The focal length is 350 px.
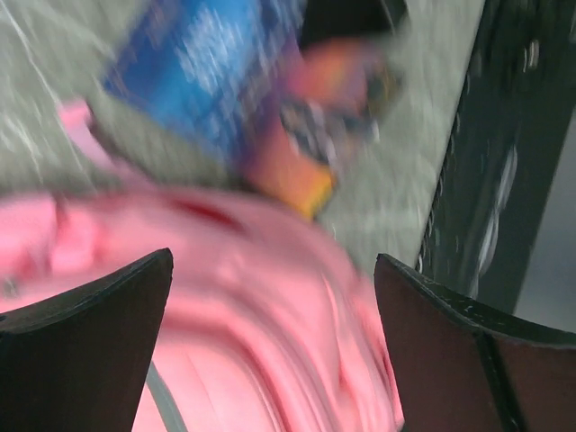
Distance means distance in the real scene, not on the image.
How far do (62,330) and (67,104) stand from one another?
295 millimetres

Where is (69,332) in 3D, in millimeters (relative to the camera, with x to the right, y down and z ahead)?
(-49, 26, 79)

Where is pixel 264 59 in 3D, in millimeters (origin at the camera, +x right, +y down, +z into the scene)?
(-18, -129, 286)

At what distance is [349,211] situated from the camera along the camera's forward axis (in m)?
0.34

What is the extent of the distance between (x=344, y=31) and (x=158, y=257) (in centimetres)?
17.2

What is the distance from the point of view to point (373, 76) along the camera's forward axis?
294 millimetres

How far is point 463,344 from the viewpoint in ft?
0.24

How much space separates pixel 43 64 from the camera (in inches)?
11.70

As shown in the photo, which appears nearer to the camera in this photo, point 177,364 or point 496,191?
point 177,364

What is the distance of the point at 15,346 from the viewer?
0.06 meters

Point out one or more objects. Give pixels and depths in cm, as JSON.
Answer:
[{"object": "pink fabric", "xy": [271, 378], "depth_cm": 19.7}]

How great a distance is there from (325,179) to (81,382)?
0.819 ft

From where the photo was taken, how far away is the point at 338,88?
11.59 inches

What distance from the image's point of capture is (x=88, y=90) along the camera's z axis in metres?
0.30

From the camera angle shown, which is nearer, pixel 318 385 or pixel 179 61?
pixel 318 385

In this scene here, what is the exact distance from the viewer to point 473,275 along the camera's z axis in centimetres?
35.9

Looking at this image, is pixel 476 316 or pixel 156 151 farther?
pixel 156 151

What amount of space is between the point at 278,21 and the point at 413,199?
0.663 feet
